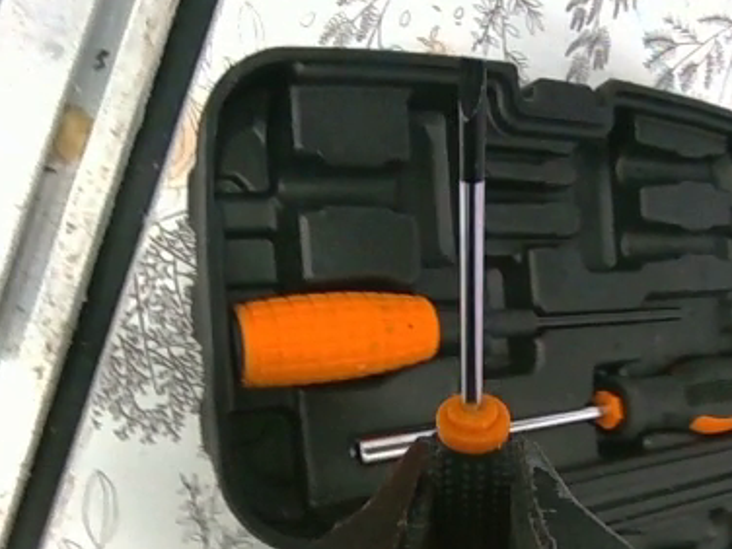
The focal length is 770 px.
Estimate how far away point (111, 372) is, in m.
0.21
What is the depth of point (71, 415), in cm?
21.2
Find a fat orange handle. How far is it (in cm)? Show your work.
Position in the image: (318, 337)
Edge pixels: (239, 345), (439, 328)
Apparent span = √((439 − 239)² + (345 − 328)²) = 201 px
Real span ≈ 6.1 cm
Distance = focal length × real span / apparent span = 770 × 6.1 / 201 = 23.4 cm
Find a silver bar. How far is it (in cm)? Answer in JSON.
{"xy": [382, 446], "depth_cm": 23.6}
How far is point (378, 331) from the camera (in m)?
0.23
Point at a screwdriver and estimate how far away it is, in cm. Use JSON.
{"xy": [707, 396], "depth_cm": 29.9}
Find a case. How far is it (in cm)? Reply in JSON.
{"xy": [637, 201], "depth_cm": 29.6}
